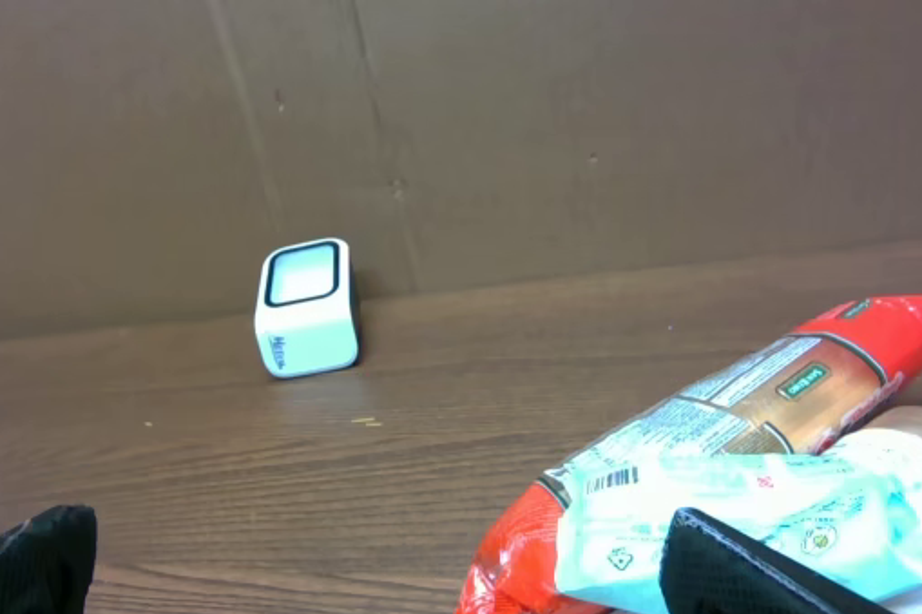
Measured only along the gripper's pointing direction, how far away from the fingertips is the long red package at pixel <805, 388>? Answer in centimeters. 18.1
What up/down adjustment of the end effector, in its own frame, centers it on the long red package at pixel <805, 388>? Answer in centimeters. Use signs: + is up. -7.9
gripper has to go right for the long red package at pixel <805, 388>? yes
